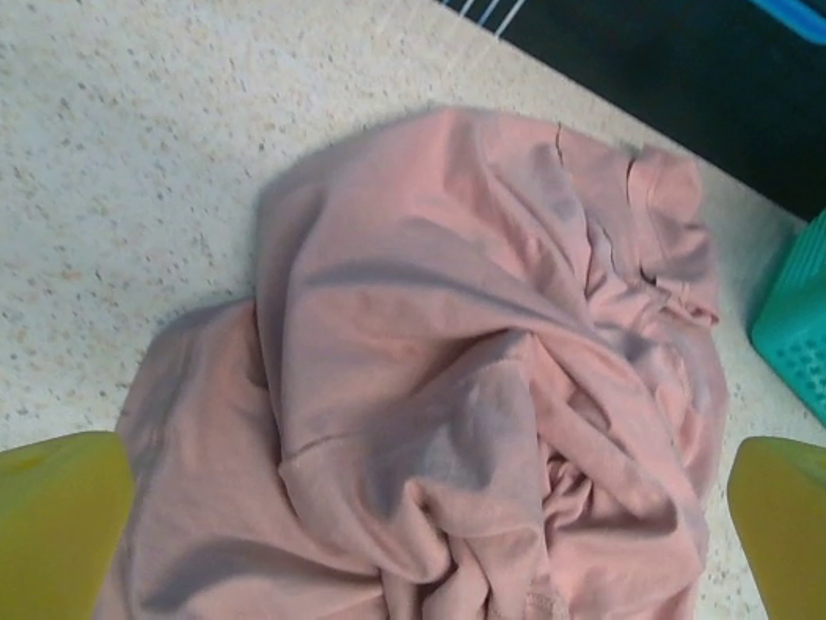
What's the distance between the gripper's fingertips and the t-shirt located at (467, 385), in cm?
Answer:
18.4
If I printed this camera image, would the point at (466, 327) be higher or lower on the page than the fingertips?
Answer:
higher
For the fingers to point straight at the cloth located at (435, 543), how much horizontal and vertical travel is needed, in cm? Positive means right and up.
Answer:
0.3, -13.8
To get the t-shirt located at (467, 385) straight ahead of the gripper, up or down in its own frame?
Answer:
down
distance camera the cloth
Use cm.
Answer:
23.5
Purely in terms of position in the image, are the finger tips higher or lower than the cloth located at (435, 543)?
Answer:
higher
